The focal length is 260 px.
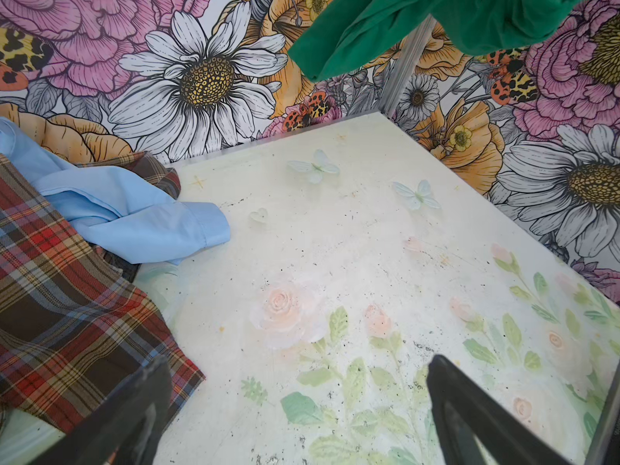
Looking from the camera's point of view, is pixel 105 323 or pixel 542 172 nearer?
pixel 105 323

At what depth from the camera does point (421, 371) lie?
383 millimetres

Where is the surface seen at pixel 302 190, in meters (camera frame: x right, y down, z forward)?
(-0.016, -0.082, 0.536)

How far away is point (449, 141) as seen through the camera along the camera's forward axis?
2.443 ft

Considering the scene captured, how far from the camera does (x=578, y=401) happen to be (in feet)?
1.340

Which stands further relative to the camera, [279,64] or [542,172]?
[542,172]

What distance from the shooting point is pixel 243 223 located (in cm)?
46.1

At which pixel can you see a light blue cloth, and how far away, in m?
[119, 209], 0.331 m

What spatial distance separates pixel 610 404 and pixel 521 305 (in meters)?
0.155

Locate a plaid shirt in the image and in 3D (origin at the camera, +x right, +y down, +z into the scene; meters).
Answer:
(18, 262), at (-0.285, 0.027, 0.246)

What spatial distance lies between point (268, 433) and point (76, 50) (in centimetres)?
51.6

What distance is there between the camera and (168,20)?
36.6 centimetres

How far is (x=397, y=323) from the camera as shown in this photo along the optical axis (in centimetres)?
41.6

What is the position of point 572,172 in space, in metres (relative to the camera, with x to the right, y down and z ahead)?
(0.564, -0.121, 0.575)

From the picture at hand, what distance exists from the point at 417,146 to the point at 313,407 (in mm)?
653

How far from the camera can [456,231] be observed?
22.21 inches

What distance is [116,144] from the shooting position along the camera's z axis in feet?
1.444

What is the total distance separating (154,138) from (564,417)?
30.45 inches

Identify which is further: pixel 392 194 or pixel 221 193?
pixel 392 194
